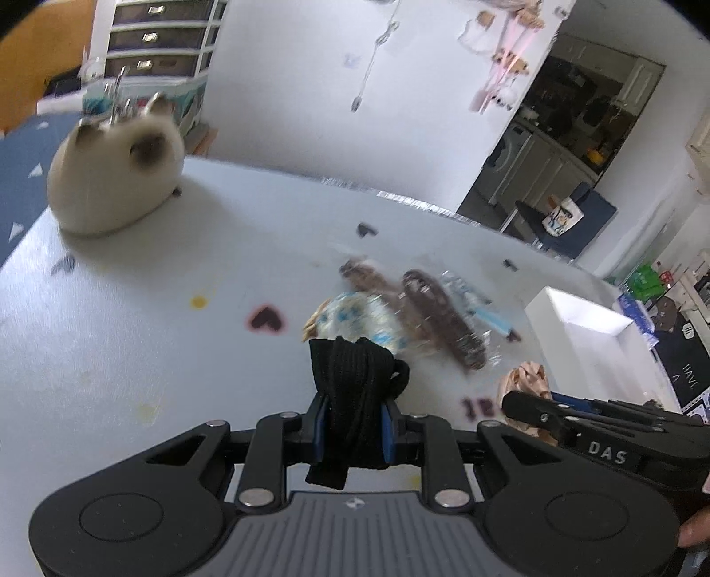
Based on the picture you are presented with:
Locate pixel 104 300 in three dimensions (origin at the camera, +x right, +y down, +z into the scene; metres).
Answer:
(-0.216, -0.021, 0.226)

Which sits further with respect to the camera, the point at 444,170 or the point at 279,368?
the point at 444,170

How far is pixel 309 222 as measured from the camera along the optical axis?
38.3 cm

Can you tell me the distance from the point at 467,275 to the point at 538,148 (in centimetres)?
255.1

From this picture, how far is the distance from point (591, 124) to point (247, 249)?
3.19m

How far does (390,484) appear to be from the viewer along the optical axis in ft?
0.72

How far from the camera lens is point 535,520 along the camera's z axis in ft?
0.16

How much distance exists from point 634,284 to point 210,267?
2.32 meters

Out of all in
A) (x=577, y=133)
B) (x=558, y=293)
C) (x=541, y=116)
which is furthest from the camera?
(x=541, y=116)

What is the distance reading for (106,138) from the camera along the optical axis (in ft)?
0.69

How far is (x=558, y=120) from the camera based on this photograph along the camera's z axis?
7.368 ft

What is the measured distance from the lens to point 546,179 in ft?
6.77

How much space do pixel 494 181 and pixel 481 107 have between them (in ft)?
6.17

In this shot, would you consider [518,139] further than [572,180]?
Yes

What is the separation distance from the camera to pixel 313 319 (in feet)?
0.88

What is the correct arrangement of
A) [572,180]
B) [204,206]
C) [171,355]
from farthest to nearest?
[572,180], [204,206], [171,355]

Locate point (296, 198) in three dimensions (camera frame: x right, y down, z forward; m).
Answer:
(-0.077, -0.166, 0.410)

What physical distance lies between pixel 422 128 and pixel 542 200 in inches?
61.29

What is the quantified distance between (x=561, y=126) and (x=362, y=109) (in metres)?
2.48

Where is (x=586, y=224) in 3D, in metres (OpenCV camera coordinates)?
(1.336, -0.576, 1.511)

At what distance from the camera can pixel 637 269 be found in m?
1.56

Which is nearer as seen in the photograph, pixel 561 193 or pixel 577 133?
pixel 561 193

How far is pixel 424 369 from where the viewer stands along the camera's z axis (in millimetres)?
302
